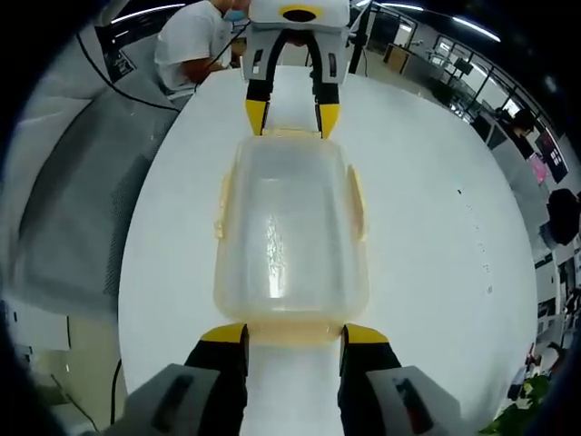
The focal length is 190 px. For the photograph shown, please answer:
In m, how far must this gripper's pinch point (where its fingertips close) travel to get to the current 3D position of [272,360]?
0.09

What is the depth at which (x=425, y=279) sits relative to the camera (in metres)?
0.21

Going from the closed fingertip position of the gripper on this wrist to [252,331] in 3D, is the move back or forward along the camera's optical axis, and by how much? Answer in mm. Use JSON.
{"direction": "back", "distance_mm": 21}

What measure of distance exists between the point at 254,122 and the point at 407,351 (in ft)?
1.04

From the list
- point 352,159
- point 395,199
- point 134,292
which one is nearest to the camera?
point 134,292

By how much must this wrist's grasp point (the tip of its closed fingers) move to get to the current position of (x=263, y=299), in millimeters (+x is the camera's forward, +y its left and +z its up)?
(25, 35, -2)

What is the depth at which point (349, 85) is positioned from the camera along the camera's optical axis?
40.6 centimetres

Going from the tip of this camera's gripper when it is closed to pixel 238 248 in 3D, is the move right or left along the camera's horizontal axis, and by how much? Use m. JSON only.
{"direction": "left", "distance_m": 0.061}

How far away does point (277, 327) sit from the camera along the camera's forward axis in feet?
0.36

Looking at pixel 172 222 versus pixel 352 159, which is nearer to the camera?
pixel 172 222

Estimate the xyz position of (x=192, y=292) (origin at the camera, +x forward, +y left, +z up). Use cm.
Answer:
(18.2, 10.9, -6.8)

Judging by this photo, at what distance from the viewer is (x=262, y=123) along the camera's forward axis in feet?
0.58

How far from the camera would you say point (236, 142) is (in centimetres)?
27.3

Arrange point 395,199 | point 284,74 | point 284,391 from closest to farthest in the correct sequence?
point 284,391, point 395,199, point 284,74

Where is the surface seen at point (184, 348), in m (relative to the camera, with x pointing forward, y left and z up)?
(0.155, 0.116, -0.128)

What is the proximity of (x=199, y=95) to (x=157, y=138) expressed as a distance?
6.50 inches

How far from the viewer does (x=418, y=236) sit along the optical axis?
230mm

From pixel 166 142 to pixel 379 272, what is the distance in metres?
0.40

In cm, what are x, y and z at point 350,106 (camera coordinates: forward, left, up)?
(34.8, -13.3, 27.8)

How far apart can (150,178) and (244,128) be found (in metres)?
0.18

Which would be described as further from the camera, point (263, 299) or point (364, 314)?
point (364, 314)

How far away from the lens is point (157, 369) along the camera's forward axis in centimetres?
13.7

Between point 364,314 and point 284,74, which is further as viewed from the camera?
point 284,74

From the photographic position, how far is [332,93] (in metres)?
0.15

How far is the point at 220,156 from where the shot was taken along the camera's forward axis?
25.8 centimetres

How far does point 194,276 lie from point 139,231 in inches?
4.50

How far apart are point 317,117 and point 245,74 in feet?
0.29
